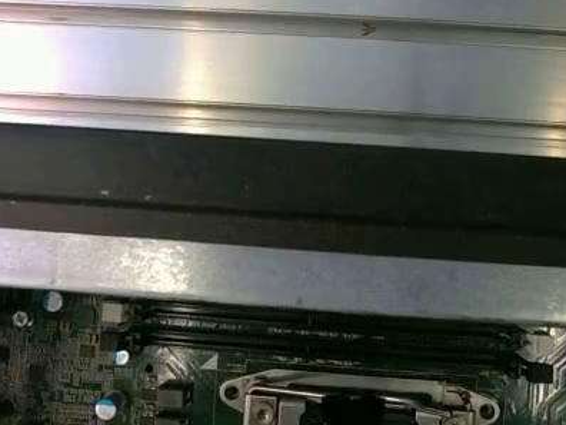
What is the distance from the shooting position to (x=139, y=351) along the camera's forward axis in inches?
8.34

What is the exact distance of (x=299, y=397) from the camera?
0.21 meters

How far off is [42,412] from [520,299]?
20.8 centimetres

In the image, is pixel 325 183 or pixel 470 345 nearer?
pixel 325 183

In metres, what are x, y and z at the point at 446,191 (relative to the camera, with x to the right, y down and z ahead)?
(0.018, -0.002, 0.061)

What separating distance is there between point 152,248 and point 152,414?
0.557 feet

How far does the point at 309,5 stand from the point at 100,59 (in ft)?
0.30

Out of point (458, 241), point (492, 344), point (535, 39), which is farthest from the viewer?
point (535, 39)

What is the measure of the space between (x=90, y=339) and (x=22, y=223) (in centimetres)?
16.5

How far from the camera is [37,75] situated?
0.25 m

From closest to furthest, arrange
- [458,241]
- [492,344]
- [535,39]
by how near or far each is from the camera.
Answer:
1. [458,241]
2. [492,344]
3. [535,39]

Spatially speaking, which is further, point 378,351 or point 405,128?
point 405,128

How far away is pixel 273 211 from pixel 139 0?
0.21m

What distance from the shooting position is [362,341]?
0.21 meters

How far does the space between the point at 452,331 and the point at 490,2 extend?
13.8 centimetres

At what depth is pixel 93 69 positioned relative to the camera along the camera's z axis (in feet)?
0.81

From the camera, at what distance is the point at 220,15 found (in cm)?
24.4

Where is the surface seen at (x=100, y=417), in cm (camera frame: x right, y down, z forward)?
(-6.6, 7.4, 20.9)

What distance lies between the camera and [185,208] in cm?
6.4

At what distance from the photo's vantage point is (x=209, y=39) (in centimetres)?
24.3

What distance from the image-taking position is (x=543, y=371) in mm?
190

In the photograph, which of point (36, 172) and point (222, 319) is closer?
point (36, 172)

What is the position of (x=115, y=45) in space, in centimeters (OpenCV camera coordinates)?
(-7.2, -7.2, 24.6)
